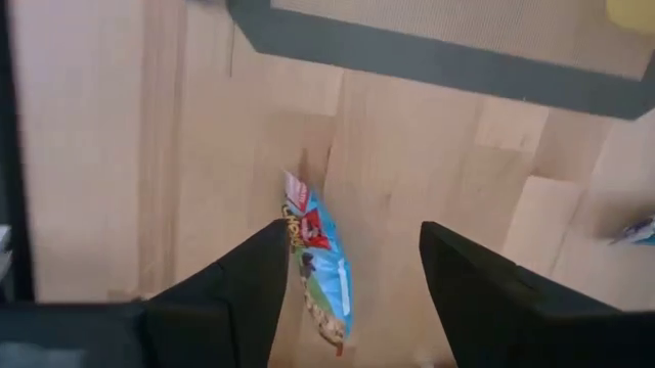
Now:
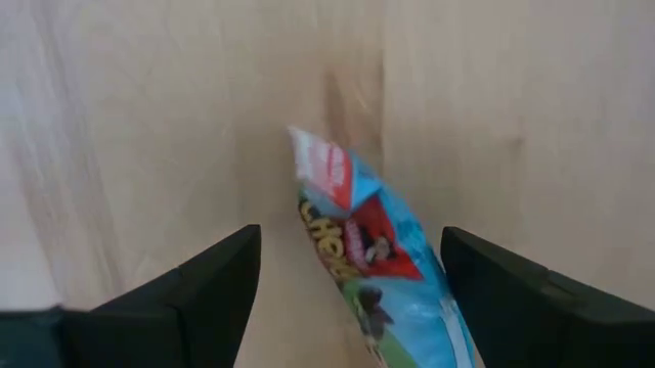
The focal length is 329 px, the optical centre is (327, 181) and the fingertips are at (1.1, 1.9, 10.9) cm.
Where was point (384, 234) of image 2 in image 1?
[317, 226]
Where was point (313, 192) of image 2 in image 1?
[290, 202]
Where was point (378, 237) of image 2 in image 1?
[314, 227]
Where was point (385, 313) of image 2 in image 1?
[312, 265]
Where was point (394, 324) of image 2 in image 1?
[315, 271]
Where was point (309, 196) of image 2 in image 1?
[288, 204]
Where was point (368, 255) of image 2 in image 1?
[309, 234]
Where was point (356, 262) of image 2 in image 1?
[303, 237]
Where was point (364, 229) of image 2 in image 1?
[309, 223]
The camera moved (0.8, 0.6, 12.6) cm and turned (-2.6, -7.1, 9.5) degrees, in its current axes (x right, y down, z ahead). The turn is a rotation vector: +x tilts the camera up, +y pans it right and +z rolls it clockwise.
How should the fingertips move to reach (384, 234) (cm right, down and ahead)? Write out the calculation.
Match in image 1: (317, 226)
Lens distortion: small, but the shift is too small to rely on once the turn is undone
Depth by eye ≈ 10.2 cm
Right of the camera = (x - centre x) * depth / focal length = (384 - 327) * 10.2 / 329 = 1.8 cm
Down from the camera = (y - centre y) * depth / focal length = (234 - 181) * 10.2 / 329 = 1.6 cm
Offset = (right, down, depth) - fingertips = (1.8, 1.6, 10.2) - (1.1, 1.9, 10.9) = (0.7, -0.3, -0.7) cm
Between the fingers? yes
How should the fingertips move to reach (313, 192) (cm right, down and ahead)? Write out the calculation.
Match in image 1: (290, 202)
Lens distortion: small, but the shift is too small to rely on once the turn is undone
Depth by eye ≈ 10.5 cm
Right of the camera = (x - centre x) * depth / focal length = (313 - 327) * 10.5 / 329 = -0.4 cm
Down from the camera = (y - centre y) * depth / focal length = (192 - 181) * 10.5 / 329 = 0.4 cm
Offset = (right, down, depth) - fingertips = (-0.4, 0.4, 10.5) - (1.1, 1.9, 10.9) = (-1.5, -1.5, -0.4) cm
Between the fingers? maybe
